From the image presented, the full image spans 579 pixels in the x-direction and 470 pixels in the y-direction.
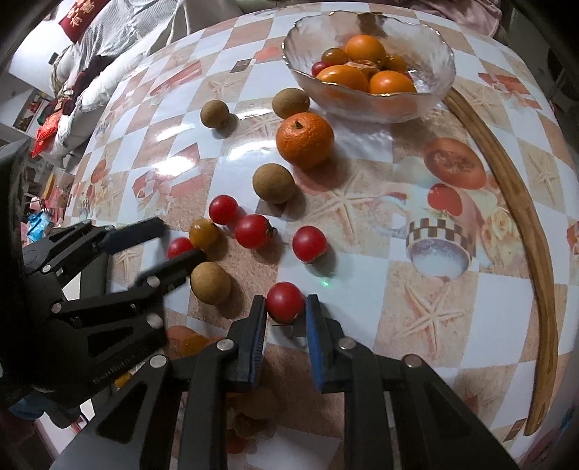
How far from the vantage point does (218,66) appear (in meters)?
0.195

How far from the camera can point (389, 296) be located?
118 millimetres

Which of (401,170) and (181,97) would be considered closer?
(401,170)

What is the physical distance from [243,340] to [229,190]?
11.3cm

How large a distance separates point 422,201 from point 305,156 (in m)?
0.078

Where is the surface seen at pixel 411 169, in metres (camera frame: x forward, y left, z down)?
(0.123, -0.084, -0.051)

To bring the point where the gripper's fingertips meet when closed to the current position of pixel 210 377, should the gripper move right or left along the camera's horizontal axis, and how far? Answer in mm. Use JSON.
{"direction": "left", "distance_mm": 23}

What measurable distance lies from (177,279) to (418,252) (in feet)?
0.484

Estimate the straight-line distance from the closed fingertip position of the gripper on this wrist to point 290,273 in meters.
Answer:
0.021

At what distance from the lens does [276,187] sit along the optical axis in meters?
0.127

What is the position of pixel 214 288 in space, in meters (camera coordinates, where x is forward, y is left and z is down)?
(0.127, 0.042, 0.025)

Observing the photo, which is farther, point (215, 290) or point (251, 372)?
point (215, 290)

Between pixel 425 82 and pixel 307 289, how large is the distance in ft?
0.623

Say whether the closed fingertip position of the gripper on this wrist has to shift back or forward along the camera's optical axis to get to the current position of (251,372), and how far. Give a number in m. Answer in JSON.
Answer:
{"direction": "back", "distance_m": 0.064}

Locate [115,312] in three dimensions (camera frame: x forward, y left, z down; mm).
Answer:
(86, 87, 34)

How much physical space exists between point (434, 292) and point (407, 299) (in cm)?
1.9

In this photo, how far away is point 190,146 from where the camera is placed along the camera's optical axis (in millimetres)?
178

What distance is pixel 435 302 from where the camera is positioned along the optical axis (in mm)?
108

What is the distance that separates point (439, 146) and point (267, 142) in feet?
0.421

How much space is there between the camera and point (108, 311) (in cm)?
8.3

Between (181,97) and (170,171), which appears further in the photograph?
(181,97)

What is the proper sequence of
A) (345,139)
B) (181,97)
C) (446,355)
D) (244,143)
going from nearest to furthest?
(446,355), (345,139), (244,143), (181,97)

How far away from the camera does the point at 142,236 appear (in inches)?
5.77

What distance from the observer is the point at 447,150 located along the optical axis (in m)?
0.116

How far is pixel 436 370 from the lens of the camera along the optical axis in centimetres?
10.0

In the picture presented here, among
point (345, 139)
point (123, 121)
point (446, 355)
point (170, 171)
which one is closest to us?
point (446, 355)

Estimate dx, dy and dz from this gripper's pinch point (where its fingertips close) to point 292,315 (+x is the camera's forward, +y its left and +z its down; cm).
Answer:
(-1.8, -0.3, -0.1)
